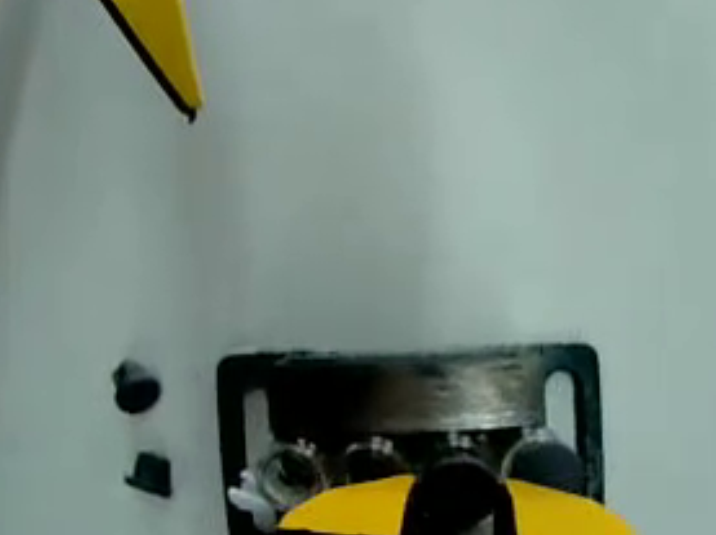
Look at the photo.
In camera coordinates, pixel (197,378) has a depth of 202 millimetres.
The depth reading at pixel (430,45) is 213 millimetres.
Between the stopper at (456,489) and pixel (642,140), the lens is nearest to the stopper at (456,489).
